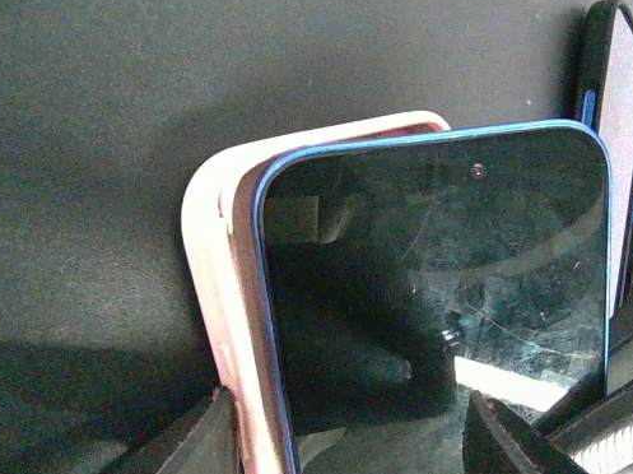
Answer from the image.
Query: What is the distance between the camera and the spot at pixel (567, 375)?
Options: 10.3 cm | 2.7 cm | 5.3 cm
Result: 10.3 cm
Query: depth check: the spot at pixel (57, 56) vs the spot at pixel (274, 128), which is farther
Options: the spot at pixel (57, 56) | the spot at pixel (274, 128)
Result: the spot at pixel (274, 128)
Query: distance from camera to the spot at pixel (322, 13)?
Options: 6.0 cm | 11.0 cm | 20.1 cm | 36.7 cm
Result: 11.0 cm
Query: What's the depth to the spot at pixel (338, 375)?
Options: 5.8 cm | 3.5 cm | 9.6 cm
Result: 9.6 cm
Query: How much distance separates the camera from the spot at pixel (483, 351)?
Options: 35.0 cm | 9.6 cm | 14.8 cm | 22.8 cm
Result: 9.6 cm
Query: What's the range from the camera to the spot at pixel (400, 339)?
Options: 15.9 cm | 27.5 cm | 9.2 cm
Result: 9.2 cm
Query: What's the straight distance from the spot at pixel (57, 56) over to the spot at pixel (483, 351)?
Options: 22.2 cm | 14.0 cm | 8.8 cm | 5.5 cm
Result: 8.8 cm
